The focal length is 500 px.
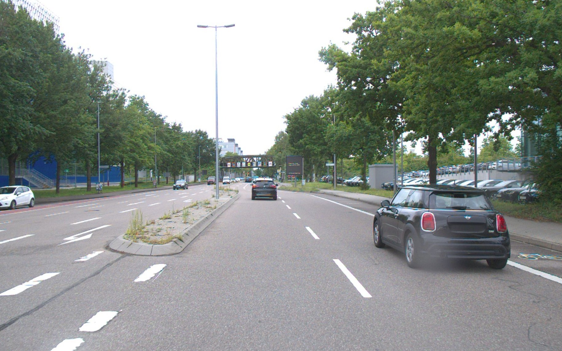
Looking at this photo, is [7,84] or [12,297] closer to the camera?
[12,297]

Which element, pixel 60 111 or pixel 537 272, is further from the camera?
pixel 60 111

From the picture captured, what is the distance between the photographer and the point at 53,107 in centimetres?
4432

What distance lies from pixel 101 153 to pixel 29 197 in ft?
125

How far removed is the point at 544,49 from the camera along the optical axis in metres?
14.3

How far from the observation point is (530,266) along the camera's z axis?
898cm

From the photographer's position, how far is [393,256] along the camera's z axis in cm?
1010

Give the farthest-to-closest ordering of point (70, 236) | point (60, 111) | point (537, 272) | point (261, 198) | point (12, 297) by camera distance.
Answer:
point (60, 111) → point (261, 198) → point (70, 236) → point (537, 272) → point (12, 297)

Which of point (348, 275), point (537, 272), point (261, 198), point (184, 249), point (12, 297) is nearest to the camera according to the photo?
point (12, 297)

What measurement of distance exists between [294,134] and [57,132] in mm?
31666

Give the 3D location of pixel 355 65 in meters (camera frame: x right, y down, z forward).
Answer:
(4.24, -5.93, 28.08)

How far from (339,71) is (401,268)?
20860 millimetres

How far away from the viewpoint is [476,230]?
779cm

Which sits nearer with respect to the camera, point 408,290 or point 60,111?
point 408,290

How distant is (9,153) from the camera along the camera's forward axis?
4491 cm

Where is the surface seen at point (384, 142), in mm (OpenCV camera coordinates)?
(9922, -3070, 47727)

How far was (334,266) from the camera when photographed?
885 centimetres

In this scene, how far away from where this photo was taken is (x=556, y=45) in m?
13.0

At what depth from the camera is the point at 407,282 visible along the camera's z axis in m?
7.45

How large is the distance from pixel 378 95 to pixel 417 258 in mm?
20530

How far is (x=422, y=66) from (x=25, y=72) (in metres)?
30.7

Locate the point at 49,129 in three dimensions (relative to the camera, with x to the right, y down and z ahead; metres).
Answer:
(-20.04, -3.83, 43.21)

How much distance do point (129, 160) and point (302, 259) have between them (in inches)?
2832
